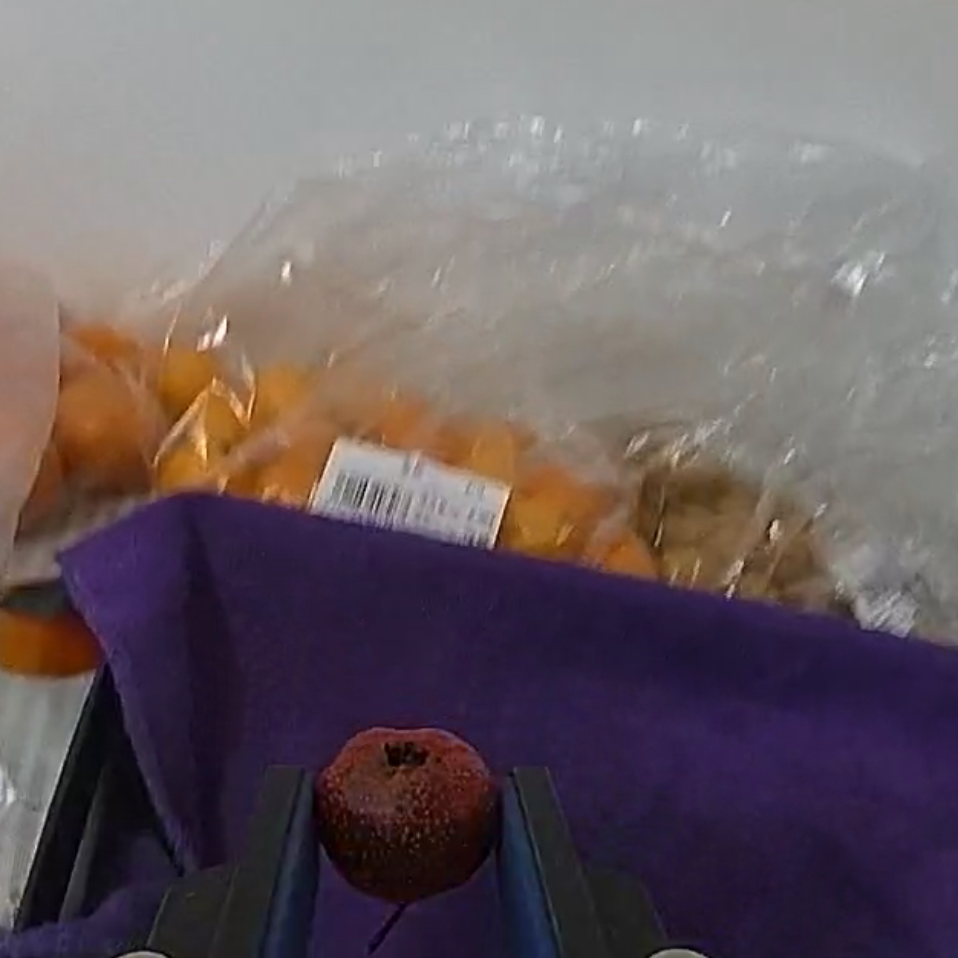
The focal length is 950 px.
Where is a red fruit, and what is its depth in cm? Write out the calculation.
Pixel: (406, 802)
Edges: (405, 730), (405, 903)
Size in pixels = 903 - 730 = 173 px
Actual size ≈ 2.2 cm
Distance from the camera = focal length × actual size / size in pixels = 950 × 2.2 / 173 = 12.1 cm
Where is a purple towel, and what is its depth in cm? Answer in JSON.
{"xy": [899, 830], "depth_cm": 25.4}
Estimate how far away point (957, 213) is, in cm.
35.2
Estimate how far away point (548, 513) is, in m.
0.299
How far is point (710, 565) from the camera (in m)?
0.310
